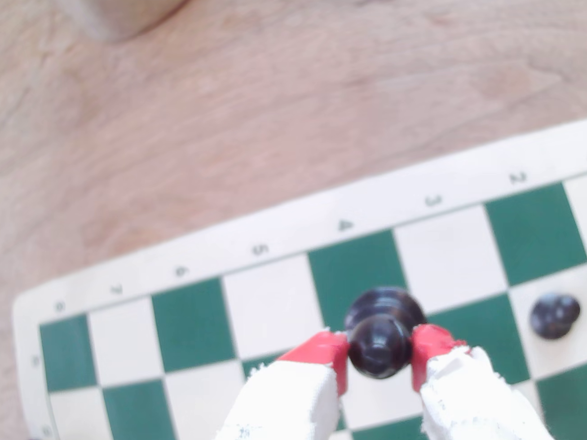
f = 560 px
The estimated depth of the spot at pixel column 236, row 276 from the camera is 23.5 centimeters.
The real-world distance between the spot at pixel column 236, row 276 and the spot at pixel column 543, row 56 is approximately 17.4 centimeters.
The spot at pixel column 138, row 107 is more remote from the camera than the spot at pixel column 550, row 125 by 5.8 centimeters.
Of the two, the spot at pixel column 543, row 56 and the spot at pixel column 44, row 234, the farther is the spot at pixel column 44, row 234.
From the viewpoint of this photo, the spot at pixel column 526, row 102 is 22.6 centimeters away.
